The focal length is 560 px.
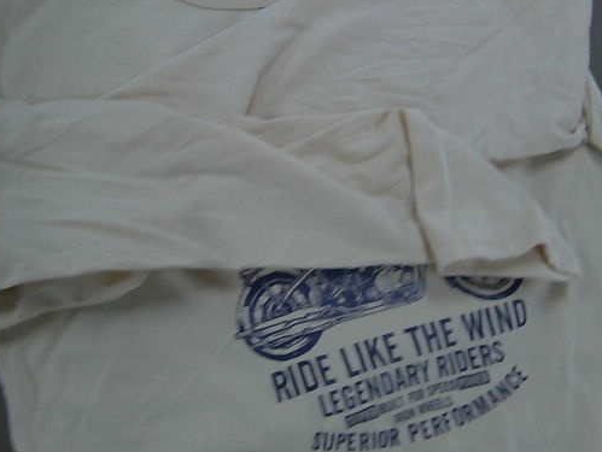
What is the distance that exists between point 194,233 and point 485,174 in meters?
0.18

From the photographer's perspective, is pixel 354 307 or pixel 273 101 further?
pixel 273 101

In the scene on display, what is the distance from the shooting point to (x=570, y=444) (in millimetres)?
311

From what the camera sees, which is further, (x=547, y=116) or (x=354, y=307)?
(x=547, y=116)

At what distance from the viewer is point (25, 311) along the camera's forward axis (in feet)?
1.00

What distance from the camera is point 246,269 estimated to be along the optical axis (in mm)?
322

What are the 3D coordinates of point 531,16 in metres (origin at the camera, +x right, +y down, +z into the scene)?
(0.154, -0.140, 0.367)

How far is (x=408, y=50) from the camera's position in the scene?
1.173 ft

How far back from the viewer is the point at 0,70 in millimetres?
339

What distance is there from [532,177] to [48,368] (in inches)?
11.87

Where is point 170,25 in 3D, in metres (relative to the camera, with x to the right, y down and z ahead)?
(-0.080, -0.123, 0.351)

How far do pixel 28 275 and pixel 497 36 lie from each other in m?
0.32

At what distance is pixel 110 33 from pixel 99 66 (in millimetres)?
23

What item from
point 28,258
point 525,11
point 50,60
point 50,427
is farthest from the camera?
point 525,11

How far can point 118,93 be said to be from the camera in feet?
1.12

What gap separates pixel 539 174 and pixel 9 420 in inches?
13.16

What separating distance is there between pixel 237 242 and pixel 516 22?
0.23m

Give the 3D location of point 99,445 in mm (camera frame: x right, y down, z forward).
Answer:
(-104, 114, 296)

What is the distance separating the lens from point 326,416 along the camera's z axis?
0.30 metres

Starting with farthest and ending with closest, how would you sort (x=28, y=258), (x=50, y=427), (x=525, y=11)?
1. (x=525, y=11)
2. (x=28, y=258)
3. (x=50, y=427)

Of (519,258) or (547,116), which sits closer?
(519,258)

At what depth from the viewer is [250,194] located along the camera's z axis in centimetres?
32.9

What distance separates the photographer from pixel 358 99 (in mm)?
350
